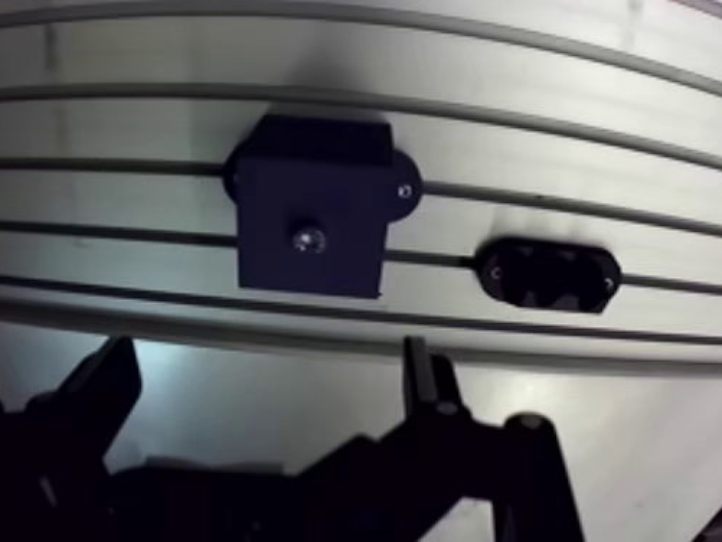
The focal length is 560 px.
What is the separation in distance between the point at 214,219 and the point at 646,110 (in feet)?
0.926

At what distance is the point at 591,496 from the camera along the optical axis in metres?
0.490

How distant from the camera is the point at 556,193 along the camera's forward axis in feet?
1.086

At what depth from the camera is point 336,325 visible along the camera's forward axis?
1.281 feet

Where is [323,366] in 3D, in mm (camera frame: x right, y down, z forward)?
(-27, 70, 399)

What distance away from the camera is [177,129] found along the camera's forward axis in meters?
0.312

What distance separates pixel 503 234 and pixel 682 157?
0.136m

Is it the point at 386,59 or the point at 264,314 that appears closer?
the point at 386,59

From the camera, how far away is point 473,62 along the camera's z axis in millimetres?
289

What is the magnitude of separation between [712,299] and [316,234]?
1.055 ft

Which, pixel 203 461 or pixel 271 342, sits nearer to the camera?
pixel 271 342

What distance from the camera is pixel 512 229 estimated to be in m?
0.347

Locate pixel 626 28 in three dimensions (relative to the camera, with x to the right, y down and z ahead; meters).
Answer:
(0.153, -0.142, 0.272)

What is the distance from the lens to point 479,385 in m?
0.407

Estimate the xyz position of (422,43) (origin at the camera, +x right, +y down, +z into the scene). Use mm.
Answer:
(34, -125, 285)

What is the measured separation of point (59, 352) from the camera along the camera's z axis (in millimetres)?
393

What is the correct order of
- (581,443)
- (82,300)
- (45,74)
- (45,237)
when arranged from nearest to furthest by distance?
(45,74) < (45,237) < (82,300) < (581,443)

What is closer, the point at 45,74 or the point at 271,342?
the point at 45,74

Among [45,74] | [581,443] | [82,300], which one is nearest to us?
[45,74]

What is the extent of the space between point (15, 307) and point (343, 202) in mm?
307

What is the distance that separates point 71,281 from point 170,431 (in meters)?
0.156

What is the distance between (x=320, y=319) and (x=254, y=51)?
0.620 ft

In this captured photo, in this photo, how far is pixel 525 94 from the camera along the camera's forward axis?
29.8cm
